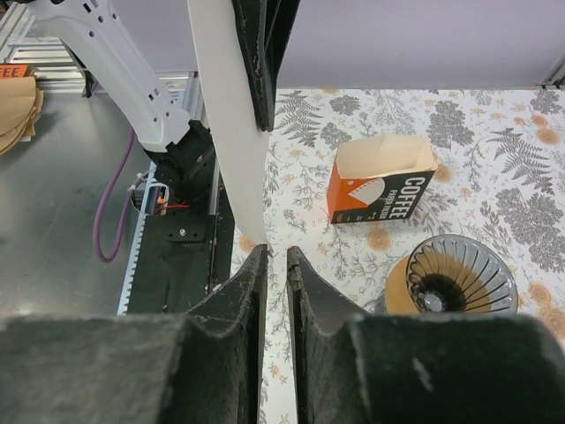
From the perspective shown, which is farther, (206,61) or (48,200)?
(48,200)

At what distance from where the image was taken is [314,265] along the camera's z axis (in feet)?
1.74

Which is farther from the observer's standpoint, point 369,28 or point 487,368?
point 369,28

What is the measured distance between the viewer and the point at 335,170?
1.610 feet

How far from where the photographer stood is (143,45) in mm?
702

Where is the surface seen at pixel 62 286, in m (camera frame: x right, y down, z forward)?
(-0.330, 0.111, 0.517)

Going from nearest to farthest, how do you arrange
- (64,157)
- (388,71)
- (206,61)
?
1. (206,61)
2. (64,157)
3. (388,71)

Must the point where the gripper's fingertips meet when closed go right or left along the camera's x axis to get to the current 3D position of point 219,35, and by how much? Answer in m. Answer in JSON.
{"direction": "left", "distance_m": 0.021}

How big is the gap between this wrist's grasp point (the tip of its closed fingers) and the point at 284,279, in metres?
0.38

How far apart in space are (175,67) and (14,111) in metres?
0.32

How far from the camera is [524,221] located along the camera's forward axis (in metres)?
0.56

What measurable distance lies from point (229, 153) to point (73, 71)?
805 mm

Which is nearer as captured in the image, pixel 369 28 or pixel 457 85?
pixel 369 28

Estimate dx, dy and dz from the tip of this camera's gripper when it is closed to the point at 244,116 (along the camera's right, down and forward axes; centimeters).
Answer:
(-1.4, -6.0, 0.3)

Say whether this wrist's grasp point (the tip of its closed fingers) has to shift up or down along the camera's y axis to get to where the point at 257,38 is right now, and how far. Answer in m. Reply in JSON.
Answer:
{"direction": "up", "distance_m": 0.091}

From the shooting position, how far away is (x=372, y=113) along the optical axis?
0.69m

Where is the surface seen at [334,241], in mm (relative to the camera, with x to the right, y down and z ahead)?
(84, 45, 550)

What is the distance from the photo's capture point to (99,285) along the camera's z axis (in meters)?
0.52

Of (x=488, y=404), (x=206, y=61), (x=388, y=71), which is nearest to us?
(x=488, y=404)

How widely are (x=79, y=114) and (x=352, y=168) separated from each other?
57.2 cm

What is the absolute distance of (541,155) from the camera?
62.9 centimetres

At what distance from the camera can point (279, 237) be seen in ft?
1.82

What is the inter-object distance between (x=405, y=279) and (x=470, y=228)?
27.8cm

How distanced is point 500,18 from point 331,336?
0.83 metres

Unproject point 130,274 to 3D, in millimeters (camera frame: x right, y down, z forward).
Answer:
(-230, 93, 526)

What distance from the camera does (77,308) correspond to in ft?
1.64
